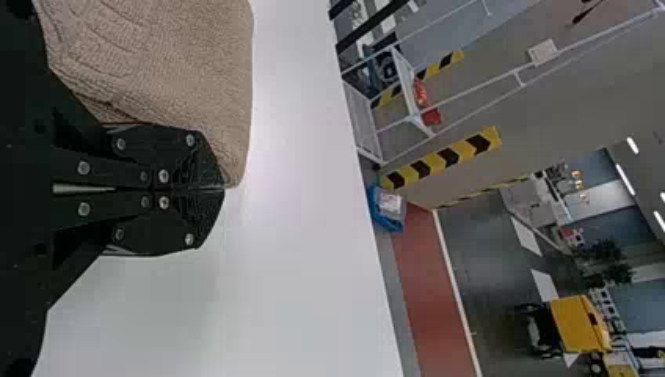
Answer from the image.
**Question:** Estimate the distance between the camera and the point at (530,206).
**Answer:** Approximately 6.9 metres

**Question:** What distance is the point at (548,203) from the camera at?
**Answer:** Approximately 7.4 metres

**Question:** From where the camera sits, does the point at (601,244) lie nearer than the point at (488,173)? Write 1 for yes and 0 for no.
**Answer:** 0

